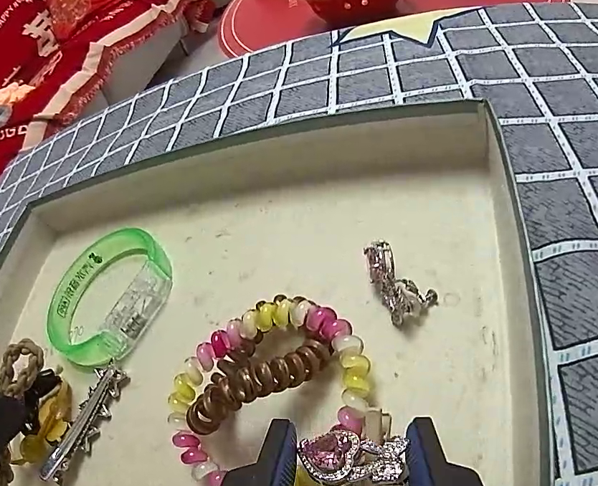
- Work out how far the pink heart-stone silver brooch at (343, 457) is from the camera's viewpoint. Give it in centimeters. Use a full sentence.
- Along the camera's viewing axis, the pink heart-stone silver brooch at (343, 457) is 11.5 centimeters out.
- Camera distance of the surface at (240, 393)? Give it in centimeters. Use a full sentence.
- The range from the camera to the surface at (240, 393) is 12.5 centimeters.
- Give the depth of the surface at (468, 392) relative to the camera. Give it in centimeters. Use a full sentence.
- The camera is separated from the surface at (468, 392) by 12.6 centimeters.
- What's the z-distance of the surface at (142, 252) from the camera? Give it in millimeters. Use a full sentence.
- The camera sees the surface at (142, 252) at a depth of 226 millimeters.
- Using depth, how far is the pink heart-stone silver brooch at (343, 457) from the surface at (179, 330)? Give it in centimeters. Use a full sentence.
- The direct distance between the pink heart-stone silver brooch at (343, 457) and the surface at (179, 330) works out to 9.6 centimeters.
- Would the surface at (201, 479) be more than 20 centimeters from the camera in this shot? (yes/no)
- No
